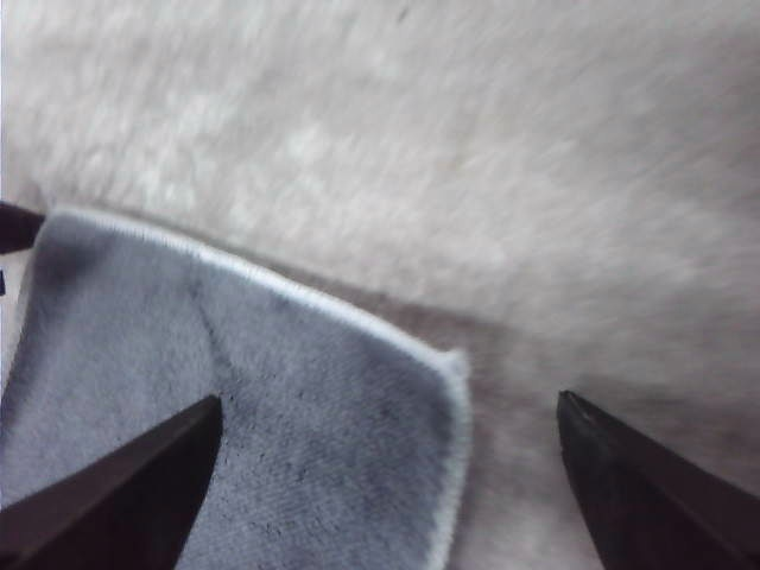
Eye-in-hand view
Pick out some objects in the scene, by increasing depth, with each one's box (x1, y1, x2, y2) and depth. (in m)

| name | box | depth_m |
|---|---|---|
| gray cloth | [2, 0, 760, 570] | 0.145 |
| gray cloth | [0, 210, 469, 570] | 0.160 |

